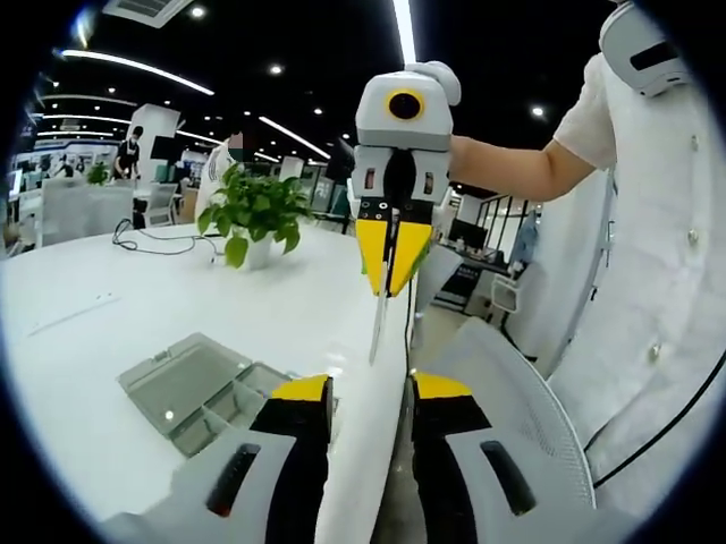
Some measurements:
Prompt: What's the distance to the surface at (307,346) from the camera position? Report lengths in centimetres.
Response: 39.6 centimetres

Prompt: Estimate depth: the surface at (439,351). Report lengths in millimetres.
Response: 348 millimetres

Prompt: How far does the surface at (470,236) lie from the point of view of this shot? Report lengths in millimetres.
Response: 3218 millimetres

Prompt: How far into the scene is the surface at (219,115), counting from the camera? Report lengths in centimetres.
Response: 380.3 centimetres

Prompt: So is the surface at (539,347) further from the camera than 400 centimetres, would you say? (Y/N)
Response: N

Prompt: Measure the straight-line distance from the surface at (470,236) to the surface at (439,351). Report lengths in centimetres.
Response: 323.6 centimetres

